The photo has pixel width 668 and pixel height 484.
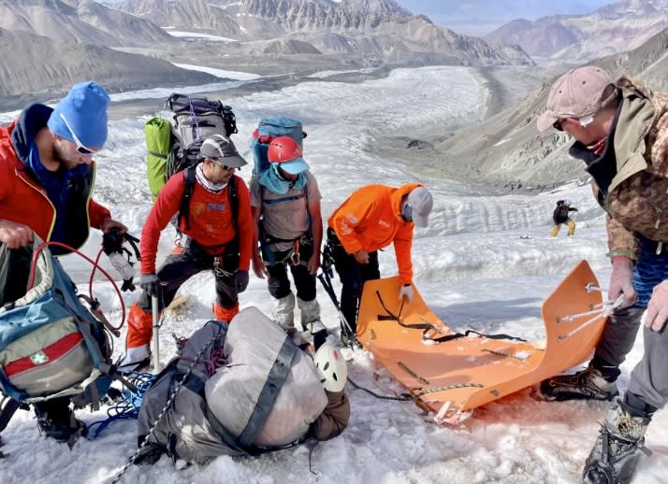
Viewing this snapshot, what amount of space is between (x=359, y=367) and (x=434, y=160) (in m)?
14.4

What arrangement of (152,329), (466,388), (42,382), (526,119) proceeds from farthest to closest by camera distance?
(526,119) > (152,329) > (466,388) > (42,382)

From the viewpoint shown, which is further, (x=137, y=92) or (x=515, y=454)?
(x=137, y=92)

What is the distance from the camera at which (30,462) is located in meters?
2.47

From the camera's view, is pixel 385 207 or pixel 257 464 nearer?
pixel 257 464

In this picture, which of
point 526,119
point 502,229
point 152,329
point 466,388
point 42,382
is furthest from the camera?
point 526,119

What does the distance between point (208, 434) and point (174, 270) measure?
1.57 meters

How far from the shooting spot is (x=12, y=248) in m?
2.18

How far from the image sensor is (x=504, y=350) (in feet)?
11.1

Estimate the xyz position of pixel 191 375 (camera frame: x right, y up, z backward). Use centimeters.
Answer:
(-66, -62, -245)

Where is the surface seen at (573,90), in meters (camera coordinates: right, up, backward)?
(0.94, 0.60, -2.07)

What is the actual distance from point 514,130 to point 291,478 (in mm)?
17141

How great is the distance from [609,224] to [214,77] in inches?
1806

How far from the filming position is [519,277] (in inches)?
241

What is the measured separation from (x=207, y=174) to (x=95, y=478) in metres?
1.82

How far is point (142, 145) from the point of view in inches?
634

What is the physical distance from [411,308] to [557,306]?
5.07ft

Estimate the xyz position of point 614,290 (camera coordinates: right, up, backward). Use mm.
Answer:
(1280, -220, -2410)

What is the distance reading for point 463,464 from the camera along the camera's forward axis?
2469 mm

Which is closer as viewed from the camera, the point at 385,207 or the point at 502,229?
the point at 385,207

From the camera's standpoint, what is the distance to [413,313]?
159 inches

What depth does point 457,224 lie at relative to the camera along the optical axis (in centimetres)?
962

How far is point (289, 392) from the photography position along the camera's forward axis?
7.57 ft
